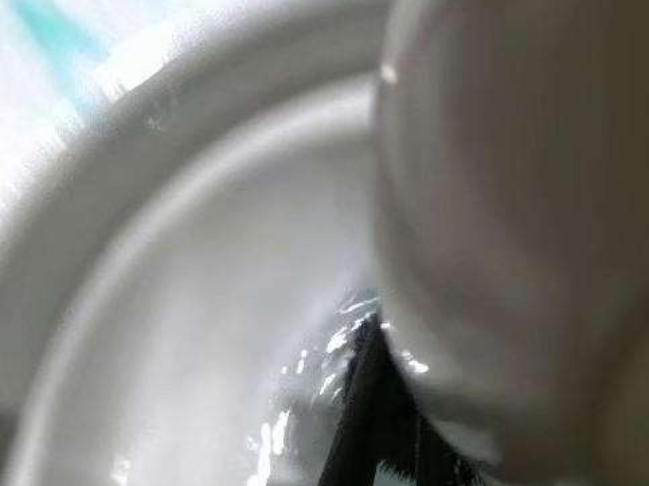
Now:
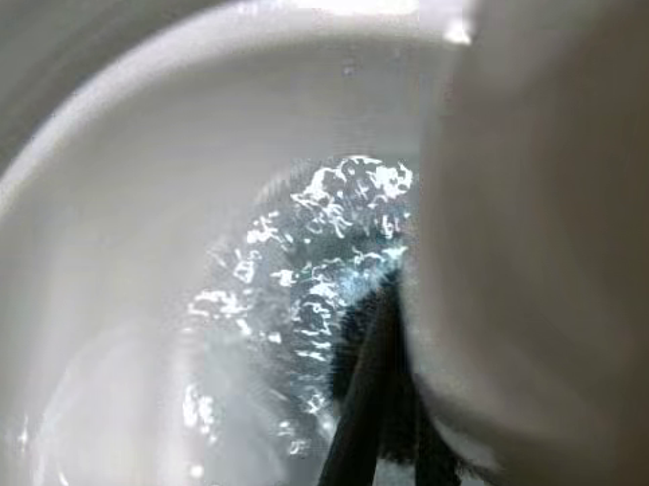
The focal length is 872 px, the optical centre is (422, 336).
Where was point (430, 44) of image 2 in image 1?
hidden
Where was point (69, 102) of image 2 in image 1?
[208, 160]
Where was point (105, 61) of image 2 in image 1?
[248, 125]
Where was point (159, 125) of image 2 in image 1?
[279, 186]
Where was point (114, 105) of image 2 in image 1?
[245, 165]
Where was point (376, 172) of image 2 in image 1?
hidden
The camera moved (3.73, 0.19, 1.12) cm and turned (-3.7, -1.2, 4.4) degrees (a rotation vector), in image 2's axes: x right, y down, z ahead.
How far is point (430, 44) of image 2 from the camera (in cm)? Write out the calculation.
Match in image 1: hidden, so can't triangulate
Depth by eye ≈ 26.9 cm
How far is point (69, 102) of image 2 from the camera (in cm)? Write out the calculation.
Match in image 1: (208, 160)
Lens distortion: small
Corrected for the turn = (208, 160) rotated by (3.7, 1.2, -4.4) degrees = (209, 118)
Shift in x = 209 − 69 = 140 px
Pixels from centre = 209 − 422 = -213 px
Depth = (focal length × move right − pixels from centre × move ahead) ÷ shift = (872 × 3.73 − (-213) × 1.12) ÷ 140 = (3252.56 − (-238.56)) ÷ 140 = 3491.12 ÷ 140 = 24.9 cm
